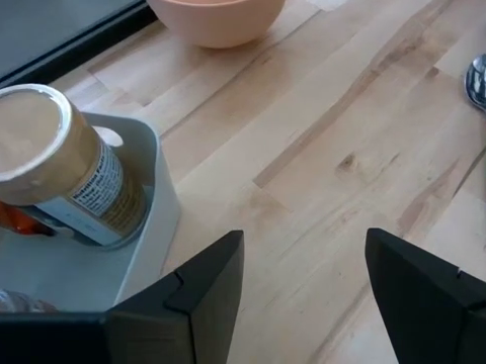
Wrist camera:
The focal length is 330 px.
Is the gripper to the left of the pink bowl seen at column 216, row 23 in the image?
no

30 mm forward along the gripper axis — would that still leave it short of the labelled can?
yes

For the labelled can, what's the left/right correction for the gripper in millimetres? Just the number. Use signs: + is right.
-121

In the approach direction, what's the distance between the fingertips and the pink bowl in millimetres? Just the number.
216

